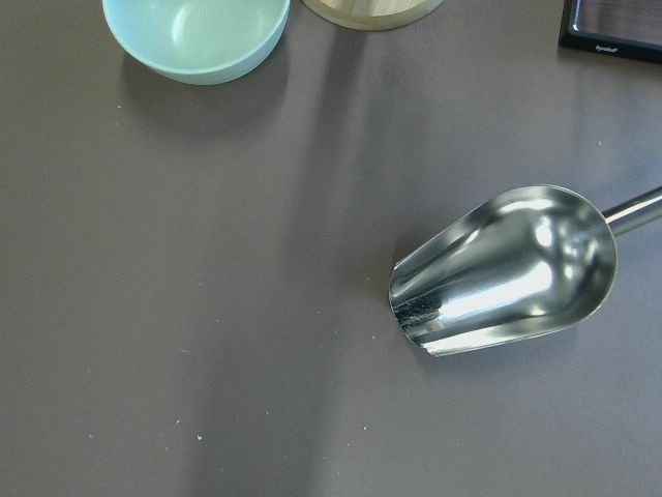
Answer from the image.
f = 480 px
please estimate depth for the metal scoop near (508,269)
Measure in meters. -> 0.326
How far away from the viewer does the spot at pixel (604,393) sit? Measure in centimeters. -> 33.6
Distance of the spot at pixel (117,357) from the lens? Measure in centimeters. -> 35.3
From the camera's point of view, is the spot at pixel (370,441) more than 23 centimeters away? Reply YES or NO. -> YES
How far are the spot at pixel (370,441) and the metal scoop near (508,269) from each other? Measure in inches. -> 6.0
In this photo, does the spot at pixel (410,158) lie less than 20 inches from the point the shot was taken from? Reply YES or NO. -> YES
